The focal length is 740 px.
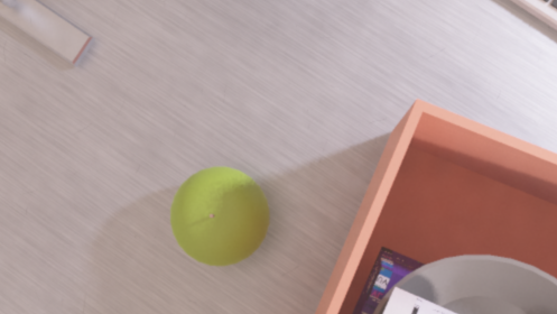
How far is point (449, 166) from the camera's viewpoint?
61.3 centimetres

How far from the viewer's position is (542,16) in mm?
610

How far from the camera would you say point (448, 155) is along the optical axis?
0.579 meters

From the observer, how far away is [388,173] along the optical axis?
0.449 meters
